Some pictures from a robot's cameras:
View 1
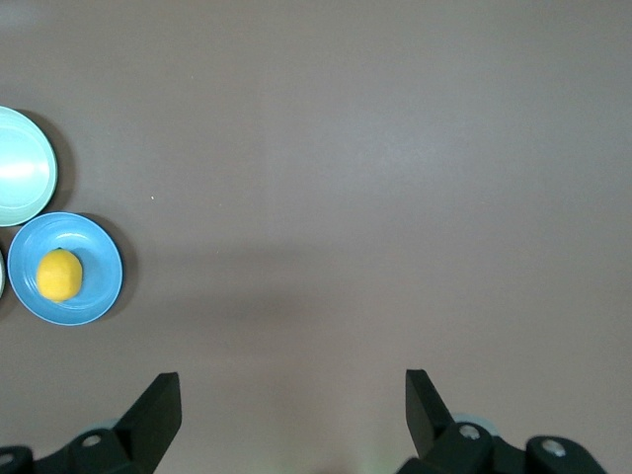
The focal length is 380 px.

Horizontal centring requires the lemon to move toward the right.
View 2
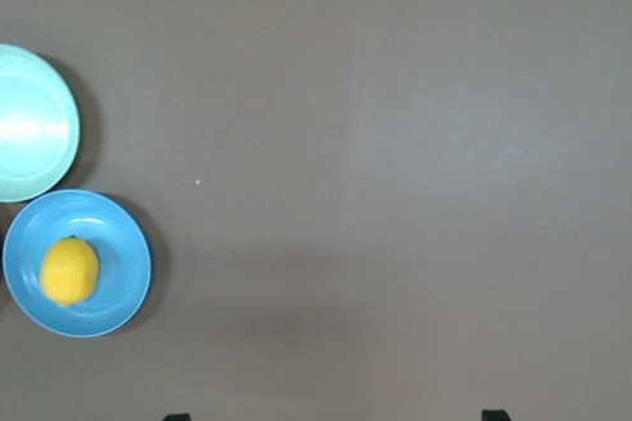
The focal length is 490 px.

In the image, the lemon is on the left.
